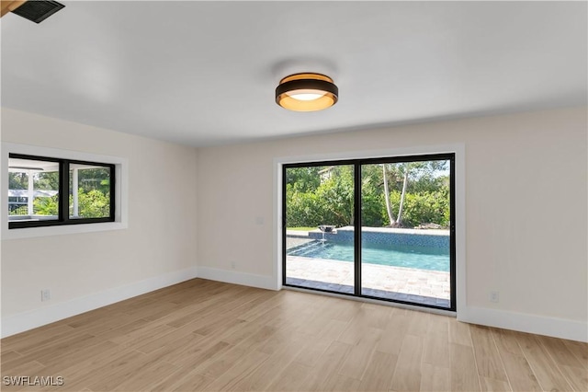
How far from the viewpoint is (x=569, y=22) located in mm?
1601

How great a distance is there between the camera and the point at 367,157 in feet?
13.8

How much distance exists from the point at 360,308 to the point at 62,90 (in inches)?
159

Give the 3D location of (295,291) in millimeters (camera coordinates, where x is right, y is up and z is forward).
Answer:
(22, -1510, 4727)

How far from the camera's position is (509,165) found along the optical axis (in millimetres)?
3373

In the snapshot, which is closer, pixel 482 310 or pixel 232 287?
pixel 482 310

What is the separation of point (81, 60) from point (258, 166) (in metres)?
3.10

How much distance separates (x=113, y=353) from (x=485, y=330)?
386 centimetres

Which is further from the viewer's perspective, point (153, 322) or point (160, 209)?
point (160, 209)

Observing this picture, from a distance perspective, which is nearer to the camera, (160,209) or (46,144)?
(46,144)

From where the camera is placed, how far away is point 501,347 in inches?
115

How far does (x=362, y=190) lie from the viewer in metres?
4.38

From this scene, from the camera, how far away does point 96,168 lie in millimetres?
4160

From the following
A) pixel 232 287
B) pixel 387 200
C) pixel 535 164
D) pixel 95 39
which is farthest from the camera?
pixel 232 287

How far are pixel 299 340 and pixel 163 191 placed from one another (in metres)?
3.30

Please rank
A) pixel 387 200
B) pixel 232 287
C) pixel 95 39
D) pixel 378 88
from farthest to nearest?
pixel 232 287
pixel 387 200
pixel 378 88
pixel 95 39

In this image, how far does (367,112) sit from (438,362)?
2530mm

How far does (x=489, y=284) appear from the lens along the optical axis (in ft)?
11.4

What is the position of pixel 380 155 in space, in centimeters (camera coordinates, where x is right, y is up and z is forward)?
(118, 56, 405)

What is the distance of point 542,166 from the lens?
323 cm

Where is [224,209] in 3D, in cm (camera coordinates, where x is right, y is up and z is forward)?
(-124, -24, 532)

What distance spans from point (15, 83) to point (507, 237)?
504cm

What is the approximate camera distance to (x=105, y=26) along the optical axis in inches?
64.8
